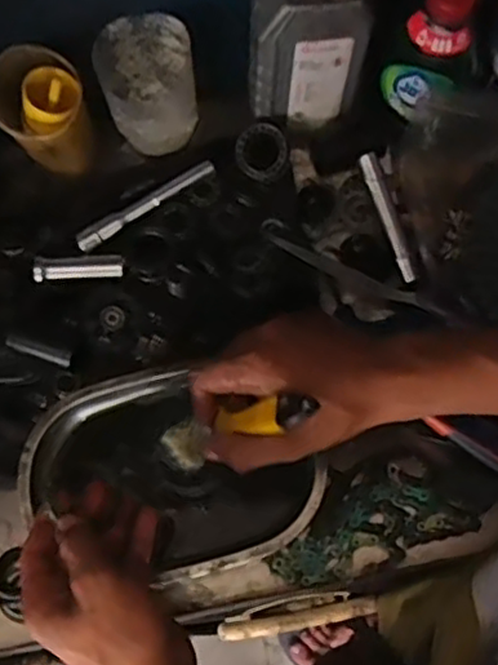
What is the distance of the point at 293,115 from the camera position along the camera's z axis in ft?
2.065

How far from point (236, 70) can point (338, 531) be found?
0.394 meters

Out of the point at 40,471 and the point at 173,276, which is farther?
the point at 173,276

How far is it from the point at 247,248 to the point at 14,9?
0.239 metres

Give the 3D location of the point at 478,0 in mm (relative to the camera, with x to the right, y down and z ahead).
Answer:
(148, -211, 522)

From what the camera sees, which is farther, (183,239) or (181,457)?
(183,239)

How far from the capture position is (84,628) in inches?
15.70

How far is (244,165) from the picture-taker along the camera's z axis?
63.5 centimetres

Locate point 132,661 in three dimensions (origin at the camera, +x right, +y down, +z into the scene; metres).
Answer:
(-0.063, 0.178, 0.388)

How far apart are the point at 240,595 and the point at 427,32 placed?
417mm

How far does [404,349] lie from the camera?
480 mm

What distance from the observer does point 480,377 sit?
0.451m

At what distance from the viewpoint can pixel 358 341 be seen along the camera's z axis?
495 mm

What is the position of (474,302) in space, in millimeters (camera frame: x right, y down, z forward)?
(172, -21, 590)

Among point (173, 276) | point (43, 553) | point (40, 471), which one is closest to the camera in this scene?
point (43, 553)

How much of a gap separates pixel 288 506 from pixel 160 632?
0.260 m

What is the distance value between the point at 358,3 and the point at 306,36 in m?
0.041

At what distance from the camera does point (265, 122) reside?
624 mm

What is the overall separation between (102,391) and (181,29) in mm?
272

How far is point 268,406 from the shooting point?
0.464 m

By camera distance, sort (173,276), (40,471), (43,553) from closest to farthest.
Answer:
(43,553)
(40,471)
(173,276)

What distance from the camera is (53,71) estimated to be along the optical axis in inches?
22.45
